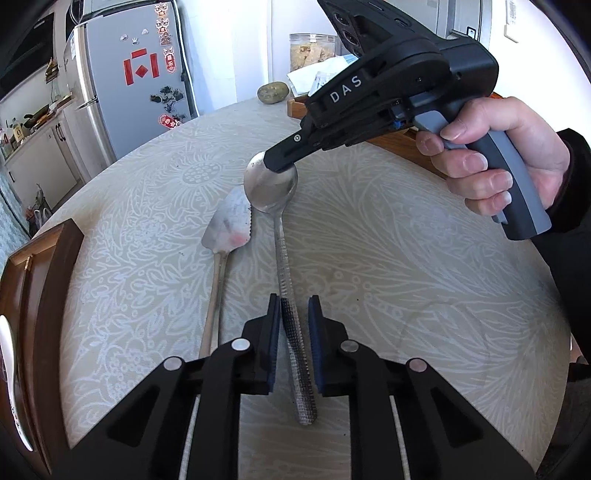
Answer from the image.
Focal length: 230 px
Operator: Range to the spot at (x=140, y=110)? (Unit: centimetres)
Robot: 56 centimetres.
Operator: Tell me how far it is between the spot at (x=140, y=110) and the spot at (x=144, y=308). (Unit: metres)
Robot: 0.80 metres.
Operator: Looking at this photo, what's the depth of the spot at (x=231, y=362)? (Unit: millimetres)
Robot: 66 millimetres.
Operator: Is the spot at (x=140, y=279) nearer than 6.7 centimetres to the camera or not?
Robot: No.
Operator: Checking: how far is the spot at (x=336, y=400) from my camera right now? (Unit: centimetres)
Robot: 10 centimetres.
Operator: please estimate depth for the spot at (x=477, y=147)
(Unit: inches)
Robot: 4 inches.
